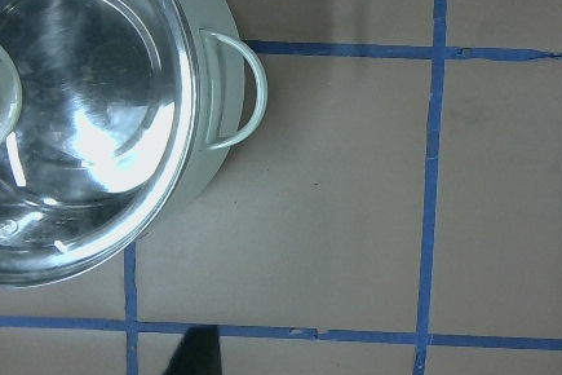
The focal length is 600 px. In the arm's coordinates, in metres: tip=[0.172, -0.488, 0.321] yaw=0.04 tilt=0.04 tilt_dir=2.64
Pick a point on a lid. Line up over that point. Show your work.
Lid: at (79, 106)
Spot straight below the gripper: (383, 161)
Offset right in the image ≈ -0.219 m
Offset up in the image ≈ 0.052 m
Image right, in the arm's axes = (cos(yaw), sin(yaw)) = (cos(0.04), sin(0.04)) = (0.999, 0.040)
Image up, in the arm's axes = (-sin(yaw), cos(yaw)) = (-0.040, 0.999)
Move = offset right * image right + offset up * image up = -0.219 * (0.999, 0.040) + 0.052 * (-0.040, 0.999) = (-0.221, 0.043) m
Goal = tip + move = (0.172, -0.488) + (-0.221, 0.043) = (-0.049, -0.445) m
Distance to move = sqrt((-0.221)^2 + 0.043^2) = 0.225 m
Lined up already (within 0.02 m)? 0.225 >= 0.02, so no
